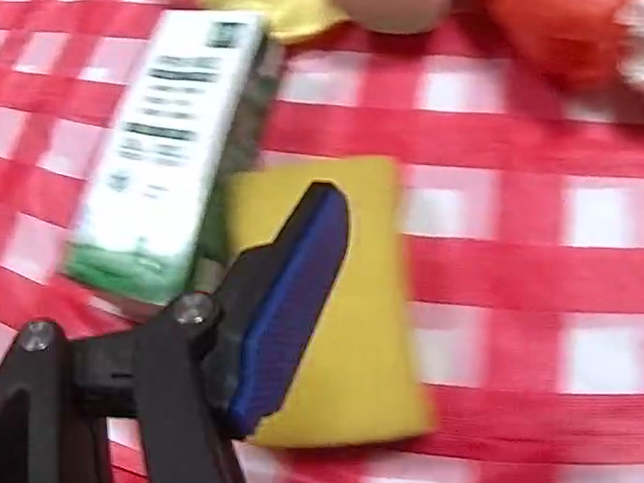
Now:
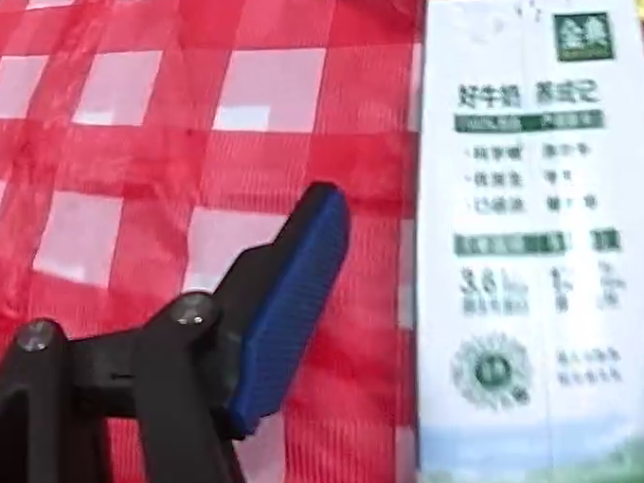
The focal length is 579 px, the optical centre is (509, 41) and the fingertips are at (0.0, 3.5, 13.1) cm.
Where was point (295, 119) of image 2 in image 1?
[117, 77]
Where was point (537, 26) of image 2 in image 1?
[204, 27]
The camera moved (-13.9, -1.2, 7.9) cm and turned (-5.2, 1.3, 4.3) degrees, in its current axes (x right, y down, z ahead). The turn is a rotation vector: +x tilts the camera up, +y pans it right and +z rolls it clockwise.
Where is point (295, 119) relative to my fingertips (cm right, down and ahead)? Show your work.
Match in image 1: (117, 77)
Lens distortion: too large to triangulate
Depth ≈ 16.2 cm
Right of the camera ≈ -6.3 cm
Down from the camera ≈ 2.3 cm
From the fingertips = (right, down, depth) - fingertips = (-6.3, 2.3, 16.2) - (0.0, 3.5, 13.1) = (-6.3, -1.2, 3.1) cm
Is that point where the fingertips would close? no
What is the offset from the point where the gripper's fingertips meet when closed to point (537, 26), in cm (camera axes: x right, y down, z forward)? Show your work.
Match in image 1: (204, 27)
Lens distortion: too large to triangulate
Depth ≈ 13.6 cm
Right of the camera = (x - centre x) × depth / focal length = (537 - 509) × 13.6 / 579 = 0.7 cm
Down from the camera = (y - centre y) × depth / focal length = (26 - 41) × 13.6 / 579 = -0.4 cm
From the fingertips = (right, down, depth) - fingertips = (0.7, -0.4, 13.6) - (0.0, 3.5, 13.1) = (0.7, -3.9, 0.5) cm
Is that point where the fingertips would close? no
